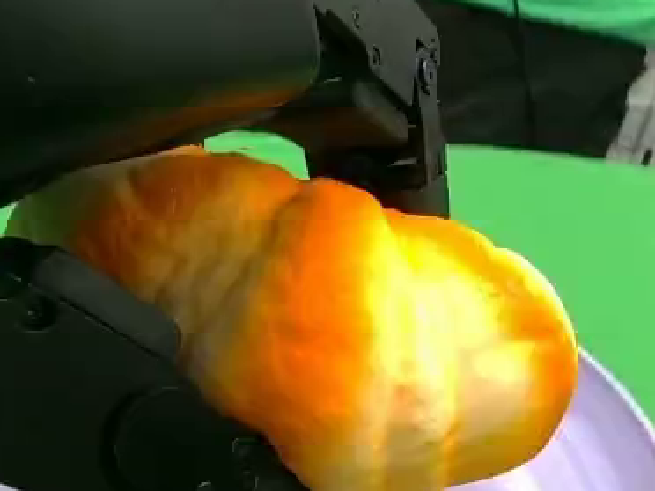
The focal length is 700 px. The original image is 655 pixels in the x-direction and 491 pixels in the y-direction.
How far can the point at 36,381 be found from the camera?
8.0 cm

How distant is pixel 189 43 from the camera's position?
7.3 cm

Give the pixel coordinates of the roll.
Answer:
(351, 329)

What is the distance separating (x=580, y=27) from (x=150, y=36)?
941 mm

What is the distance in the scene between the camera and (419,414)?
0.337 feet

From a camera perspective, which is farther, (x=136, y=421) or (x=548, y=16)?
(x=548, y=16)

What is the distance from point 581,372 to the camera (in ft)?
0.721

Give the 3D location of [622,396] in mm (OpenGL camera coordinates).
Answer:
(89, -46, -205)

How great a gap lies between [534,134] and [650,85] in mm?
171

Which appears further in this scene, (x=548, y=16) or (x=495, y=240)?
(x=548, y=16)

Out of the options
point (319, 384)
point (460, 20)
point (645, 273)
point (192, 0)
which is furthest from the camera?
point (460, 20)

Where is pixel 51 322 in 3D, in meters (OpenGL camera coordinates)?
(-0.032, -0.009, -0.081)

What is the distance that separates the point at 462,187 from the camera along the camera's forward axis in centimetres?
42.6

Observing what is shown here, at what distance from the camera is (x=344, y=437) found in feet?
0.324

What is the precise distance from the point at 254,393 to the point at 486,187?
13.92 inches

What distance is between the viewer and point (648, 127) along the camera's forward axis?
3.246ft

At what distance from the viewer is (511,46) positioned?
3.006 feet
